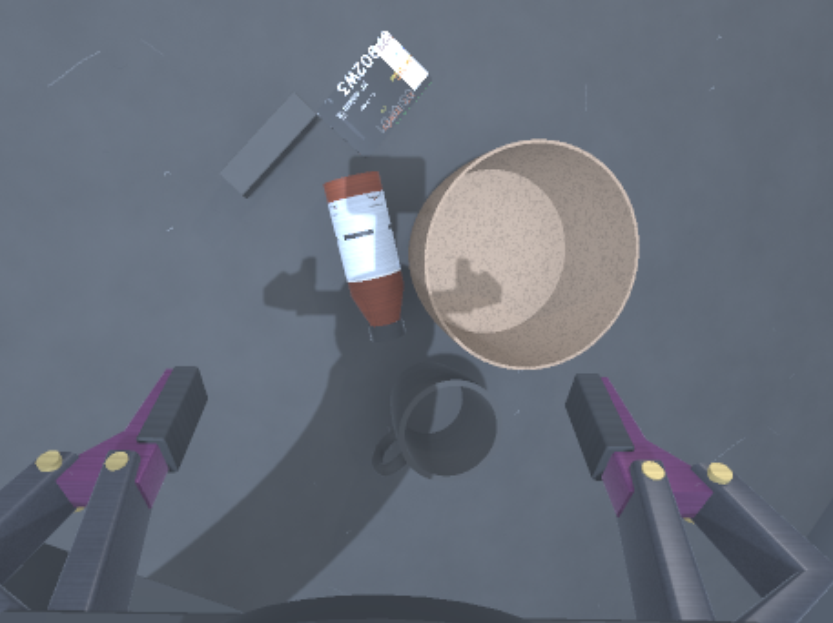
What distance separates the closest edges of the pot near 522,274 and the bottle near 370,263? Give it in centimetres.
0.8
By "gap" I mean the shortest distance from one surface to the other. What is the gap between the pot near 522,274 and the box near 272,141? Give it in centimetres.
10.4
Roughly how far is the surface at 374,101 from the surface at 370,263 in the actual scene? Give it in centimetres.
13.6
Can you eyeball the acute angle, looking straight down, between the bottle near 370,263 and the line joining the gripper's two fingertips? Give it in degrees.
76
